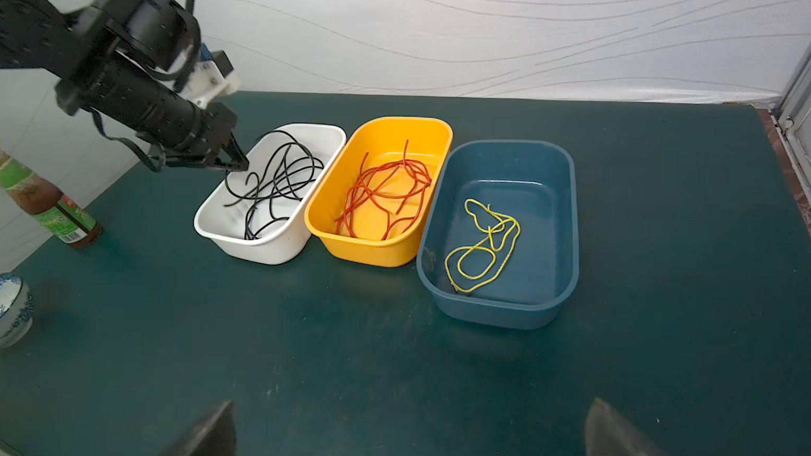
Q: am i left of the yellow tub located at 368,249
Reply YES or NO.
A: NO
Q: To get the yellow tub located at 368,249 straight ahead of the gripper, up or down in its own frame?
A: down
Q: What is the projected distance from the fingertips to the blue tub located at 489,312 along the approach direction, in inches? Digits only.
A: 8.3
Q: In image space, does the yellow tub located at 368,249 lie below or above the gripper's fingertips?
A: above
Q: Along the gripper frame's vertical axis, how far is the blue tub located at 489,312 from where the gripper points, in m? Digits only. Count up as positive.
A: -0.145
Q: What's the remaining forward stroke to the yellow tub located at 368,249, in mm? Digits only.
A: 306
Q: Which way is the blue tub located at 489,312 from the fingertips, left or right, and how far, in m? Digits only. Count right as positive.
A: +0.081
